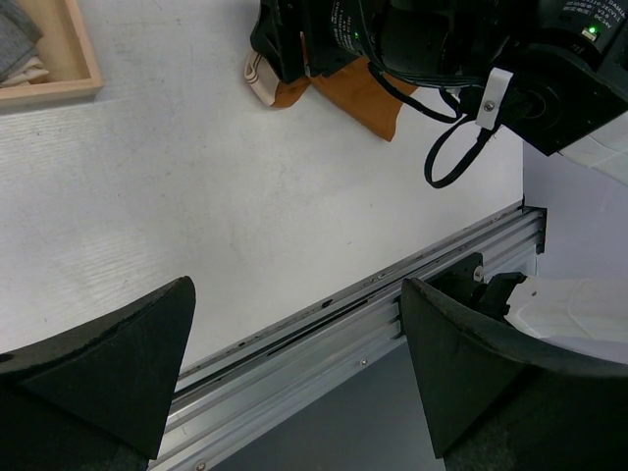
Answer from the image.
You're trying to reach the brown fabric at (351,87). Move left or right?
Right.
How far forward, along the gripper's axis, is the grey cloth at (21,33) from the tips of the jaws (cm)? Roughly is fine.
17 cm.
Tell me the distance from the viewpoint to the brown fabric at (351,87). Use cm. Roughly is fine.
43 cm.
Which direction and how far sideways to align the fingertips with the grey cloth at (21,33) (cm)? Roughly is fine.
19 cm left.
